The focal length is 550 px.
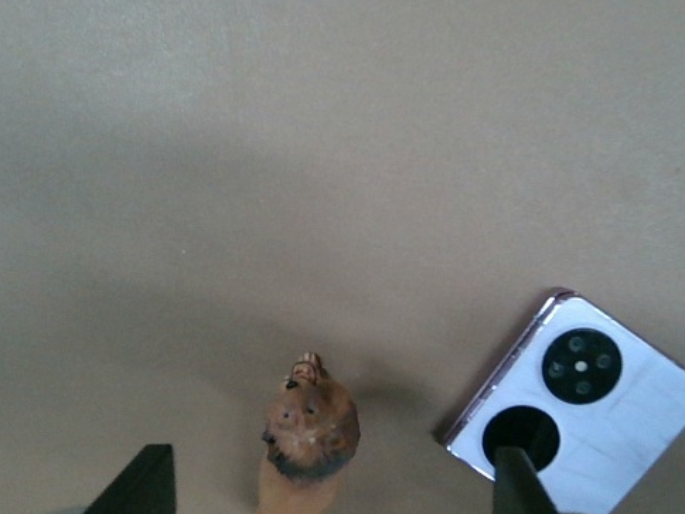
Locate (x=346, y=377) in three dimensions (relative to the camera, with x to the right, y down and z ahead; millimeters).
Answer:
(2, 53, 241)

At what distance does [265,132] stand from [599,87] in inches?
5.32

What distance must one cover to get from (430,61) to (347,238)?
0.079 m

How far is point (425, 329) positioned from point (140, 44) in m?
0.167

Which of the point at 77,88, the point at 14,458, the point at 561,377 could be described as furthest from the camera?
the point at 14,458

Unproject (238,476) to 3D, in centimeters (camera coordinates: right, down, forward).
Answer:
(-4.8, 10.2, 25.4)

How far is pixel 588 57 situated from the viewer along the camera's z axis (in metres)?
0.212

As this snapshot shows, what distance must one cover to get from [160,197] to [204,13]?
3.04 inches

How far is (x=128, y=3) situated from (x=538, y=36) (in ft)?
0.543

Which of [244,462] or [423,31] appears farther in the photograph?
[244,462]

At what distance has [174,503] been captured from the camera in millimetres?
154

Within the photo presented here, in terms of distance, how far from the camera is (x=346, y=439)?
0.177m

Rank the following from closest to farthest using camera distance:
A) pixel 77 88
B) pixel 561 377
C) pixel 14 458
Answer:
pixel 561 377, pixel 77 88, pixel 14 458

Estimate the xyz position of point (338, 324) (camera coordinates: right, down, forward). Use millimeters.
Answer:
(-1, 30, 238)

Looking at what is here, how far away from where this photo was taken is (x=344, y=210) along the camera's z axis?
23.1cm

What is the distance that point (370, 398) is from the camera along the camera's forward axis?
0.241 meters

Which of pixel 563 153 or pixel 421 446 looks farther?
pixel 421 446

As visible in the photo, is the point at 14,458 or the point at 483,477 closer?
the point at 483,477

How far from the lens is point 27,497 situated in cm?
26.8

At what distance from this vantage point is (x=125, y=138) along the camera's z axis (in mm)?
238

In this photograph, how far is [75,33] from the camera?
0.768ft

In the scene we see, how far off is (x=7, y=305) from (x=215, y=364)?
0.099m

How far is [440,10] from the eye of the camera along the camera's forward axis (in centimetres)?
21.6
